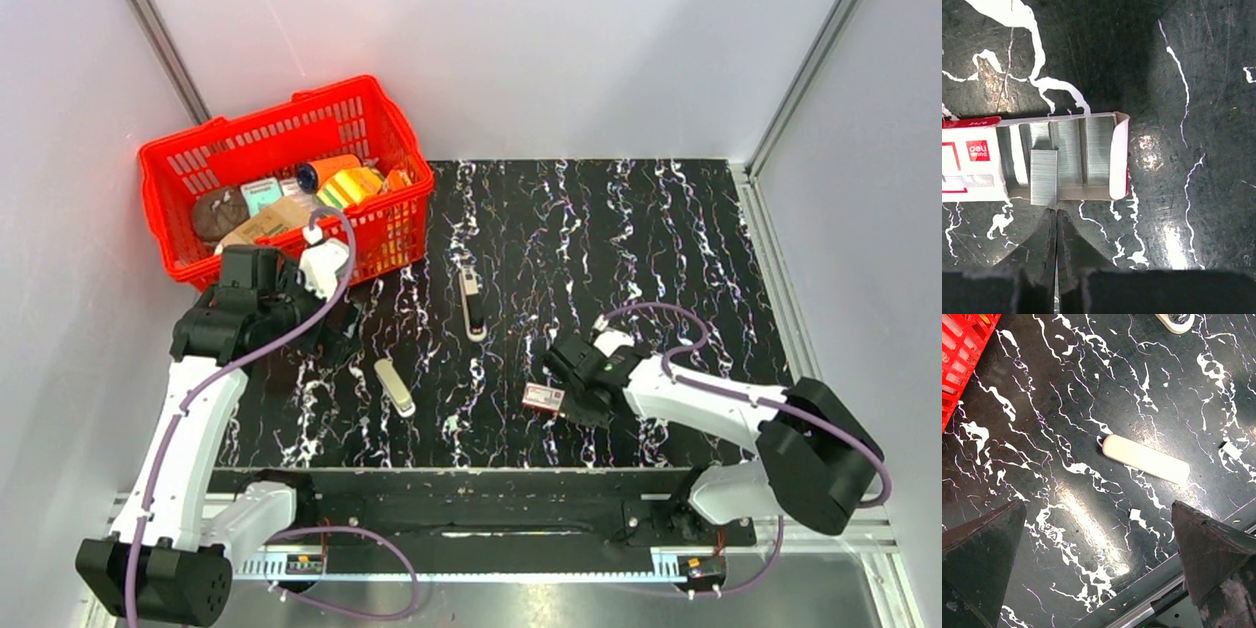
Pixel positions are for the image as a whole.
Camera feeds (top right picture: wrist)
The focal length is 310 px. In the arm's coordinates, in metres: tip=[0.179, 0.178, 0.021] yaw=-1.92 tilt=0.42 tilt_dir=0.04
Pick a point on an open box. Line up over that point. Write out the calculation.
Open box: pixel (992, 160)
Where the gripper would land: (1061, 204)
Error right in the picture ≈ -0.030 m
Error up in the picture ≈ 0.030 m
Picture right, in the arm's axes = (cos(yaw), sin(yaw)) = (cos(-1.92), sin(-1.92)) = (-0.342, -0.940)
Picture up, in the arm's axes = (-sin(yaw), cos(yaw)) = (0.940, -0.342)
Move = error right * picture right + error up * picture up = -0.030 * (-0.342, -0.940) + 0.030 * (0.940, -0.342) = (0.038, 0.018) m
Target = tip + move = (0.179, 0.178) + (0.038, 0.018) = (0.217, 0.196) m
Distance to move = sqrt(0.038^2 + 0.018^2) = 0.042 m
Lined up already (within 0.02 m)? 0.042 >= 0.02, so no
